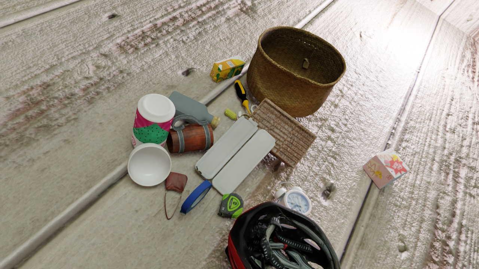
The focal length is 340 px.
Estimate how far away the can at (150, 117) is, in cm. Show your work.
Edges: (153, 93), (153, 143)
Physical size ≈ 12.5 cm
Size in the image = 143 − 93 = 50 px
Distance = focal length × physical size ÷ size in the image = 340 × 12.5 ÷ 50 = 85.0 cm
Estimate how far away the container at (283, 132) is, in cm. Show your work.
Edges: (252, 113), (304, 154)
Physical size ≈ 19.7 cm
Size in the image = √((304 − 252)² + (154 − 113)²) = 66 px
Distance = focal length × physical size ÷ size in the image = 340 × 19.7 ÷ 66 = 101.5 cm
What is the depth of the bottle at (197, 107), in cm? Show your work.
Edges: (168, 96), (220, 120)
Physical size ≈ 16.7 cm
Size in the image = √((220 − 168)² + (120 − 96)²) = 57 px
Distance = focal length × physical size ÷ size in the image = 340 × 16.7 ÷ 57 = 99.6 cm
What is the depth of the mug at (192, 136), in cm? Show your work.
Edges: (166, 140), (213, 140)
Physical size ≈ 12.6 cm
Size in the image = 213 − 166 = 47 px
Distance = focal length × physical size ÷ size in the image = 340 × 12.6 ÷ 47 = 91.1 cm
